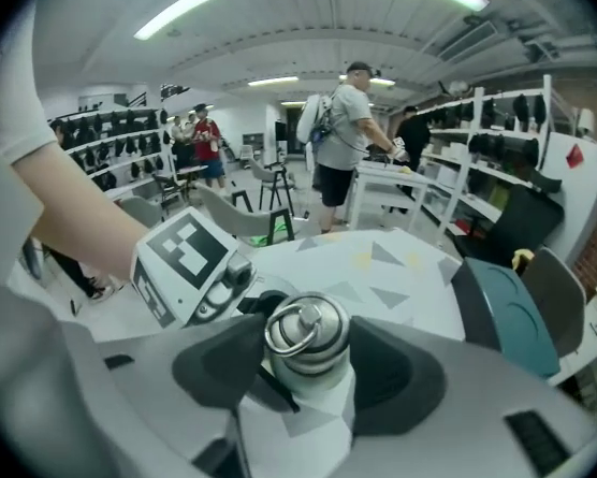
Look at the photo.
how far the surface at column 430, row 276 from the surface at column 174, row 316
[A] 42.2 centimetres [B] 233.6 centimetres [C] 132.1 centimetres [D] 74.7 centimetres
[A] 42.2 centimetres

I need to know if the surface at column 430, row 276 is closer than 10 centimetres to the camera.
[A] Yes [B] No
[B] No

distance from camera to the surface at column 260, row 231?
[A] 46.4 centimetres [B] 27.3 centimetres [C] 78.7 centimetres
[C] 78.7 centimetres

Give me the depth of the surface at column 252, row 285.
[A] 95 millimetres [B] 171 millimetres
[B] 171 millimetres

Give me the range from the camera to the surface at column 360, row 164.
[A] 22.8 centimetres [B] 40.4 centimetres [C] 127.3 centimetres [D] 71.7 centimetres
[C] 127.3 centimetres

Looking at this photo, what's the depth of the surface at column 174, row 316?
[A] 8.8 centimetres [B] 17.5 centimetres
[A] 8.8 centimetres

